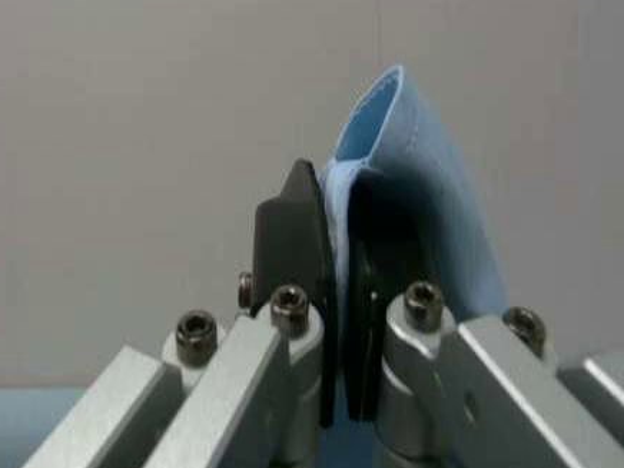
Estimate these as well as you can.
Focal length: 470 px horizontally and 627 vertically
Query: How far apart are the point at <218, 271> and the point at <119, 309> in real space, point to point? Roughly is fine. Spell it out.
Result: fourteen centimetres
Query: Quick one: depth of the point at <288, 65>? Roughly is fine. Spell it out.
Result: sixty-three centimetres
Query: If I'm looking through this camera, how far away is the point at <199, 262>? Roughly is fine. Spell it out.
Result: sixty-three centimetres
